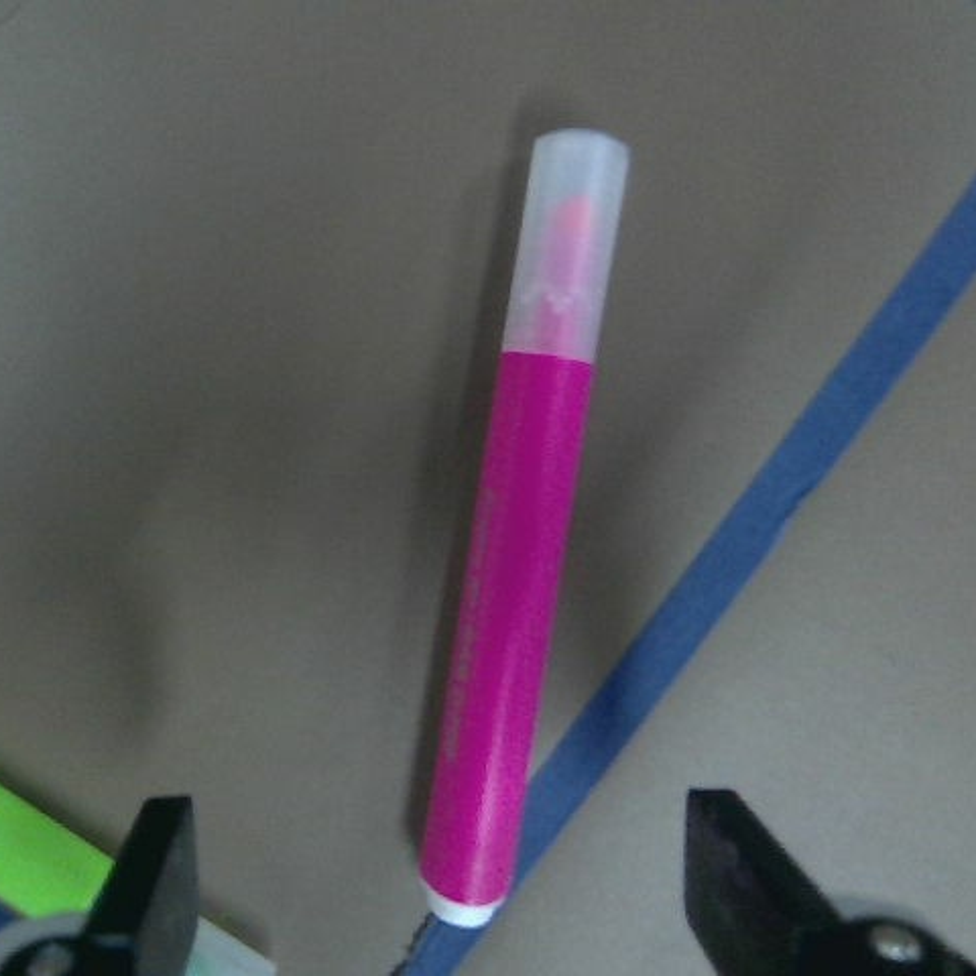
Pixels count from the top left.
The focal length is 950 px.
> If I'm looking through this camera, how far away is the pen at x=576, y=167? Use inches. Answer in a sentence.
The pen at x=576, y=167 is at a depth of 6 inches.
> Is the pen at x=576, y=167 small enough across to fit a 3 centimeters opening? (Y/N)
Y
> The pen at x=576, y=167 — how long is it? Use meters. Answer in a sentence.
Measured along its longest side, the pen at x=576, y=167 is about 0.13 meters.
